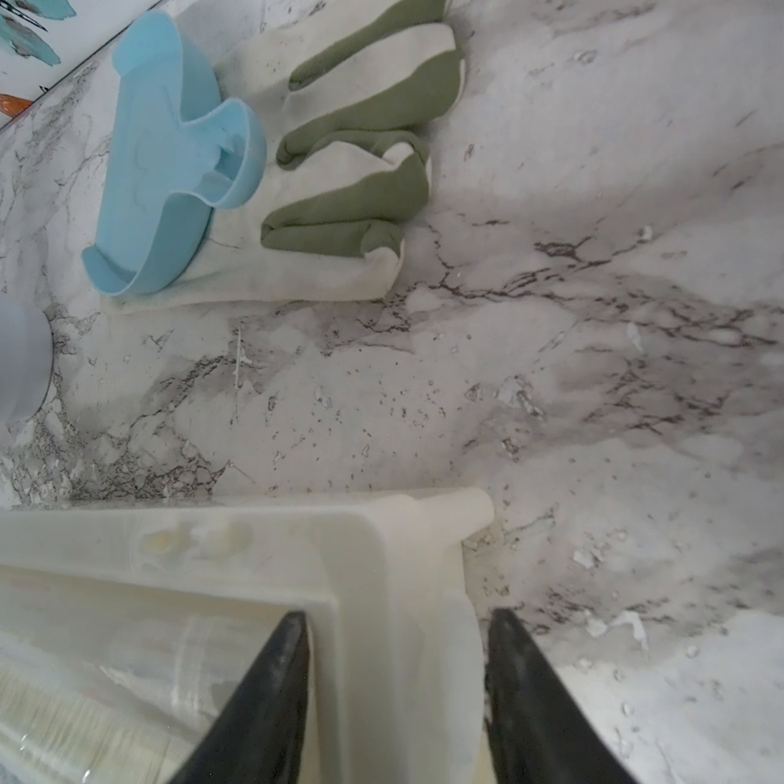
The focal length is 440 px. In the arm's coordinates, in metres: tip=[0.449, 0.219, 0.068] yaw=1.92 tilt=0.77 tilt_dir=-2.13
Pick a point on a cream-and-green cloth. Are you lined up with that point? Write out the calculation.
Cream-and-green cloth: pixel (347, 77)
Spot straight below the gripper: (390, 639)
Gap right in the image ≈ -0.052 m
Gap up in the image ≈ 0.183 m
Image right, in the arm's axes = (cos(yaw), sin(yaw)) = (cos(1.92), sin(1.92)) = (-0.342, 0.940)
Image up, in the arm's axes = (-sin(yaw), cos(yaw)) = (-0.940, -0.342)
Move = gap right · image right + gap up · image up = -0.052 · (-0.342, 0.940) + 0.183 · (-0.940, -0.342) = (-0.154, -0.111) m
Goal = tip + move = (0.449, 0.219) + (-0.154, -0.111) = (0.295, 0.108) m
Distance to move = √((-0.154)² + (-0.111)²) = 0.190 m
Lined up (within 0.02 m)? 0.190 ≥ 0.02, so no
